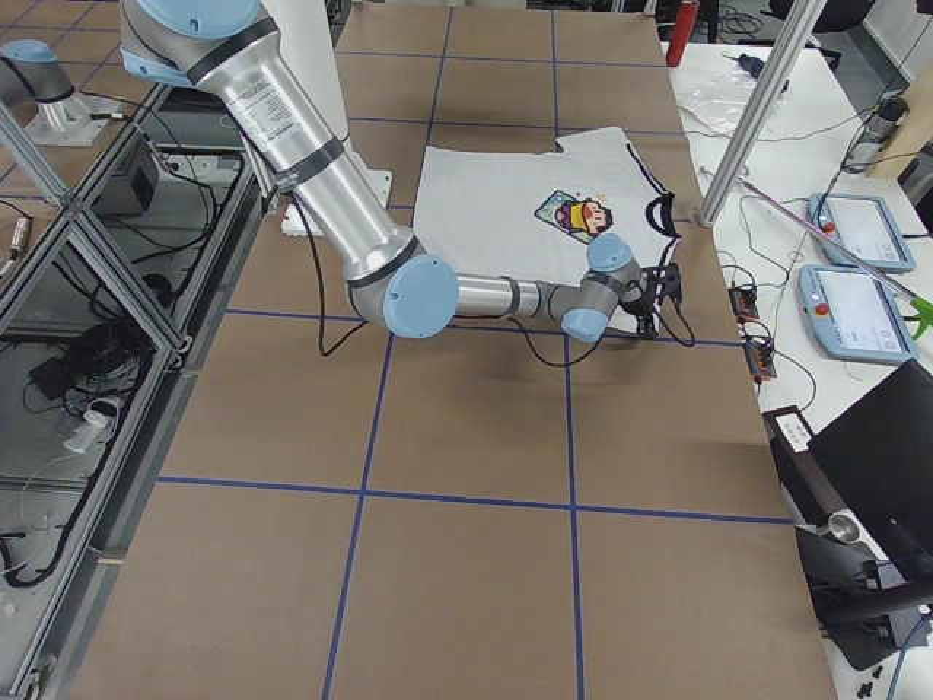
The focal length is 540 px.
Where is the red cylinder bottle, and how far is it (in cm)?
(685, 22), 198.7 cm
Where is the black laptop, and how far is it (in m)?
(865, 477), 0.909 m
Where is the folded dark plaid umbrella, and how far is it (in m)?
(745, 61), 2.085 m
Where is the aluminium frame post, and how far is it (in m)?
(798, 25), 1.018 m
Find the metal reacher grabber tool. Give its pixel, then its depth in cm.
(834, 242), 148.9 cm
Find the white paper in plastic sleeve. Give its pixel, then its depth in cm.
(720, 95), 197.6 cm
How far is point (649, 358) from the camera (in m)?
1.200
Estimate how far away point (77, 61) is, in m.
1.957
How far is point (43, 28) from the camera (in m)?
2.094
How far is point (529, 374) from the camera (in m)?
1.178
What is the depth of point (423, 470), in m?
1.050
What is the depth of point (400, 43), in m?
2.001
